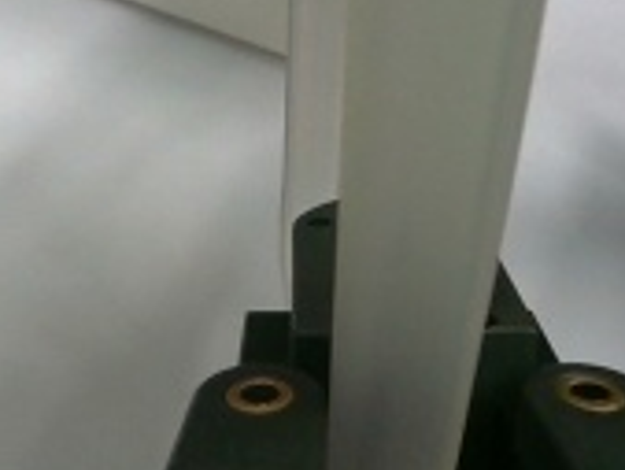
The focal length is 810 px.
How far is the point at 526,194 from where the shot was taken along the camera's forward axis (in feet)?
0.993

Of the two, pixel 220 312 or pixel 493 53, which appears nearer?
pixel 493 53

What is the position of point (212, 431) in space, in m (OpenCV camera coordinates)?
(-0.009, 0.017, 0.070)

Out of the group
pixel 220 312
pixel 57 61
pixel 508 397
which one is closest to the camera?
pixel 508 397

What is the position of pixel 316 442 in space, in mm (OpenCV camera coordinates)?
(0, 18, 68)

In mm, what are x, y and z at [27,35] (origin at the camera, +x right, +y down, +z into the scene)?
(-111, -78, 312)

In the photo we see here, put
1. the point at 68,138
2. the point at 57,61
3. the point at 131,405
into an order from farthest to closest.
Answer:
the point at 57,61, the point at 68,138, the point at 131,405

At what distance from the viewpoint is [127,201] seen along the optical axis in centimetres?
25.9

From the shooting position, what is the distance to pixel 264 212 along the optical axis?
26.9cm

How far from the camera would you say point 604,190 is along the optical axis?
315 mm

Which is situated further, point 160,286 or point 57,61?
point 57,61

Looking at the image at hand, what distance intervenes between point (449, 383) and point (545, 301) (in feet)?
0.665

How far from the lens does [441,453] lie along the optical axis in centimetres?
7.7

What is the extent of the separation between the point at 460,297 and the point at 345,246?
0.011 m

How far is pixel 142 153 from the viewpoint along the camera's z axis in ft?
0.909

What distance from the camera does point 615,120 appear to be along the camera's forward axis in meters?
0.353

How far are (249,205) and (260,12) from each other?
0.301ft

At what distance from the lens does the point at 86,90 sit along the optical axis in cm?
29.5

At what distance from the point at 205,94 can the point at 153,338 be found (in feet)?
0.387

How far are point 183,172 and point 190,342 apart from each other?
0.235ft

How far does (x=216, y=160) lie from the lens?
281mm

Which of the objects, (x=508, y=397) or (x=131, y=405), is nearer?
(x=508, y=397)

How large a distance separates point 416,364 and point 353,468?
0.046 feet
